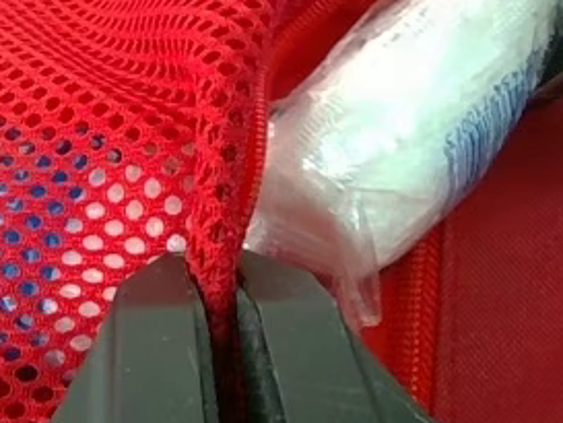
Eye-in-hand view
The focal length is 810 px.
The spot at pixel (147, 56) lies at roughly twelve centimetres from the camera.
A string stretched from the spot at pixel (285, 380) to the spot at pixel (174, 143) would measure five centimetres.
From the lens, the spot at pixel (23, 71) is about thirteen centimetres away.
